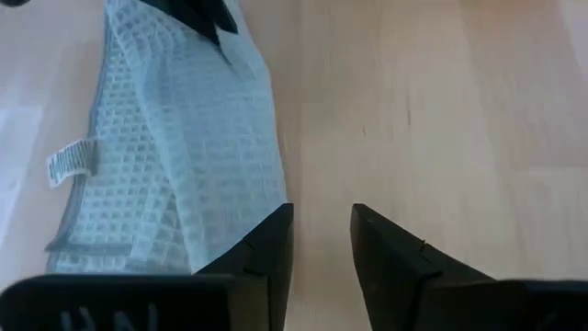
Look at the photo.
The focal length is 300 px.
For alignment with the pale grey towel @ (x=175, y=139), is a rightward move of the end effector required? nope
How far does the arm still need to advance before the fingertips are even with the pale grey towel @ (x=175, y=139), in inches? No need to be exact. Still 2 inches.
